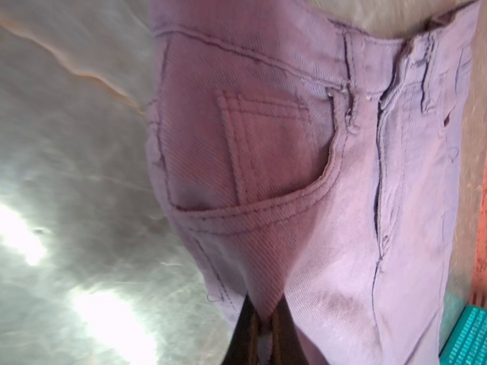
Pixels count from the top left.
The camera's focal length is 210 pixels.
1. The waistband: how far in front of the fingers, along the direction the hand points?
7.2cm
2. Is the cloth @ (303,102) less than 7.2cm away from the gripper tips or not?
no
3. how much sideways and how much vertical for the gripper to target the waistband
right by 0.8cm and up by 10.5cm
